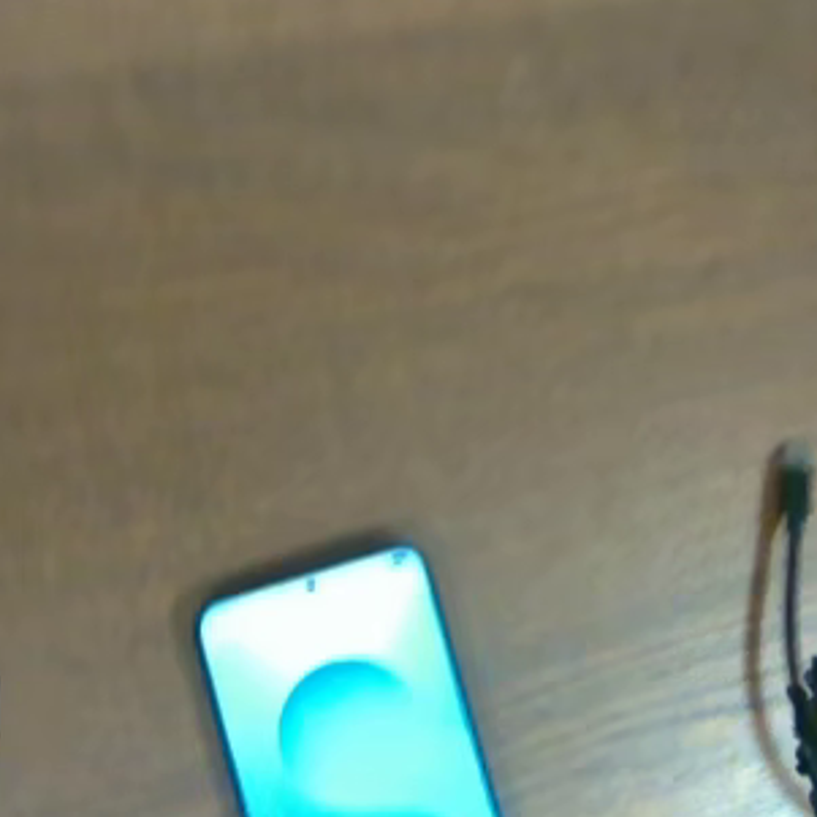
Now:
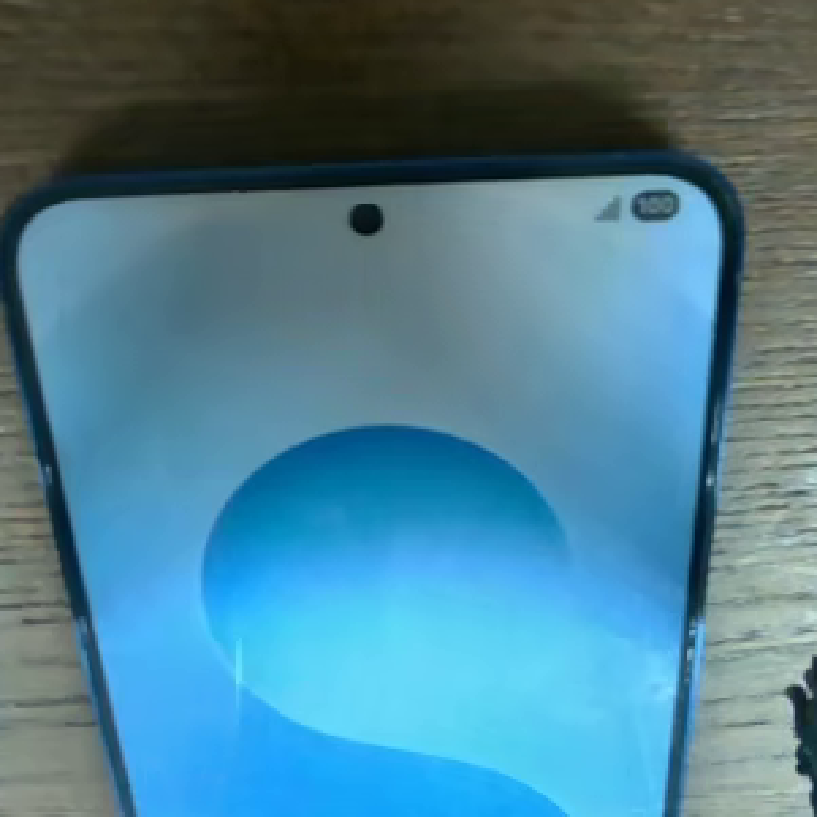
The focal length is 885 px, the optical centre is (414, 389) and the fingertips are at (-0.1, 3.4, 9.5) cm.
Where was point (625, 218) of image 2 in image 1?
[391, 565]
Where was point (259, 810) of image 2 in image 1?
out of view
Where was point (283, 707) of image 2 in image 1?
[323, 798]
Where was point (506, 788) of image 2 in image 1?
out of view
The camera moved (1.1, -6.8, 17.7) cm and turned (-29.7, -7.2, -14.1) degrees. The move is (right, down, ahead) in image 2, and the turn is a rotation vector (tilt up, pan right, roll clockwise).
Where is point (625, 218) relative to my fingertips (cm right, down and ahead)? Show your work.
Same point in image 1: (391, 565)
Lens distortion: small
With the camera's turn undone = (391, 565) rotated by (29.7, 7.2, 14.1) degrees = (520, 101)
Parallax in y = 101 − 218 = -117 px
Pixels from centre = 101 − 389 = -288 px
Depth = (focal length × move down − pixels from centre × move ahead) / parallax = (885 × (-6.8) − (-288) × 17.7) / (-117) = (-6018 − (-5097.6)) / (-117) = -920.4 / (-117) = 7.9 cm
Right of the camera = (x − centre x) × depth / focal length = (625 − 414) × 7.9 / 885 = 1.9 cm
Down from the camera = (y − centre y) × depth / focal length = (218 − 389) × 7.9 / 885 = -1.5 cm
From the fingertips = (right, down, depth) − fingertips = (1.9, -1.5, 7.9) − (-0.1, 3.4, 9.5) = (2.0, -4.9, -1.6) cm
Between the fingers? no
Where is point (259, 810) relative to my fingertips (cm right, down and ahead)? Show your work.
Same point in image 1: out of view, so can't triangulate
Depth ≈ 11.9 cm
Right of the camera = (x − centre x) × depth / focal length = (259 − 414) × 11.9 / 885 = -2.1 cm
Down from the camera = (y − centre y) × depth / focal length = (810 − 389) × 11.9 / 885 = 5.7 cm
From the fingertips = (right, down, depth) − fingertips = (-2.1, 5.7, 11.9) − (-0.1, 3.4, 9.5) = (-2.0, 2.3, 2.4) cm
Between the fingers? no
